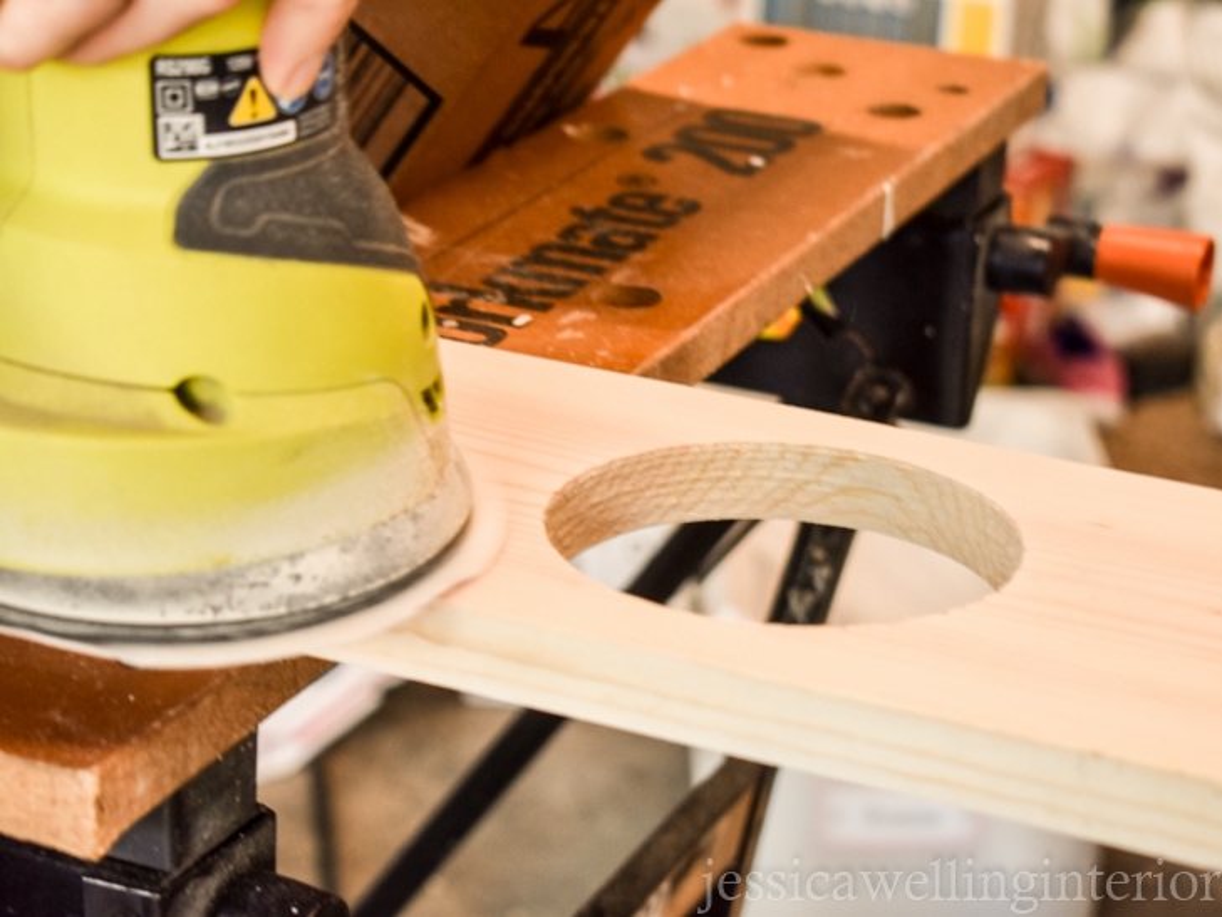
**Question:** In the real world, how long is the cut edge of hole? Measure in m. A rough figure will do.
**Answer:** 0.11 meters

**Question:** What's the distance to the warning label sticker from the camera position? Measure in m. A rough figure will do.
**Answer:** 0.47 meters

**Question:** From this vantage point, how far off is the orange clamp knob? Measure in m. A rough figure will do.
**Answer:** 0.72 meters

